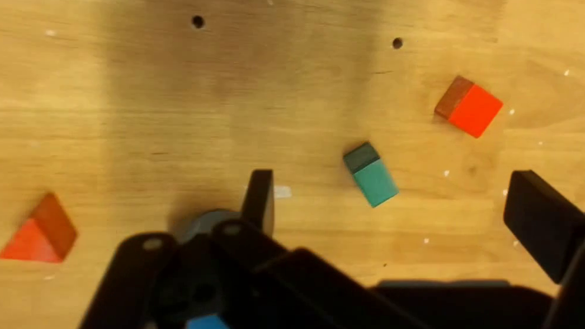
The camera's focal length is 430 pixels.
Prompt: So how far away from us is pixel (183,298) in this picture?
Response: 11.4 cm

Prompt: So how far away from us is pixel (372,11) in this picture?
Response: 33.8 cm

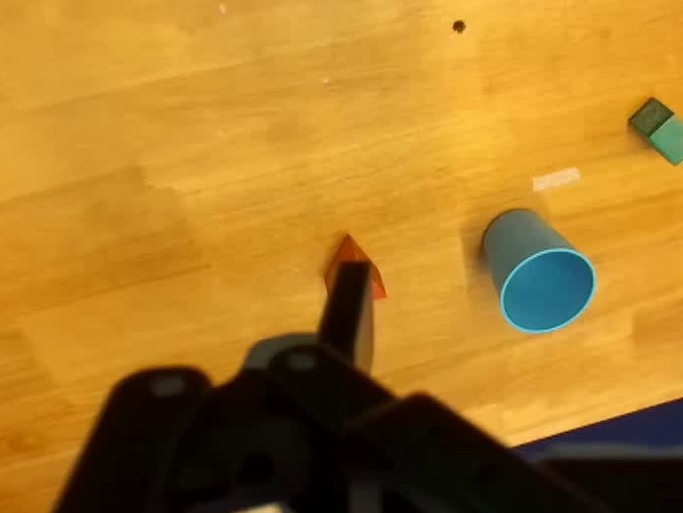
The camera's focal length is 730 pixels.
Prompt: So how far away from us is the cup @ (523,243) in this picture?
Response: 56.5 cm

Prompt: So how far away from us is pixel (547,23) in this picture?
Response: 53.9 cm

